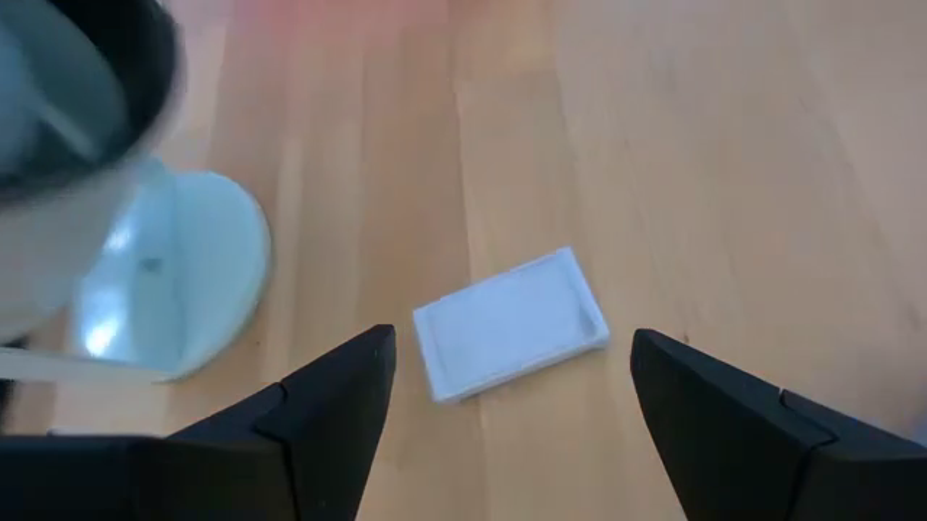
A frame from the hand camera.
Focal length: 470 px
true length of the pale lilac block: 6 centimetres
the pale lilac block span across: 4 centimetres
the pale lilac block depth (from camera): 16 centimetres
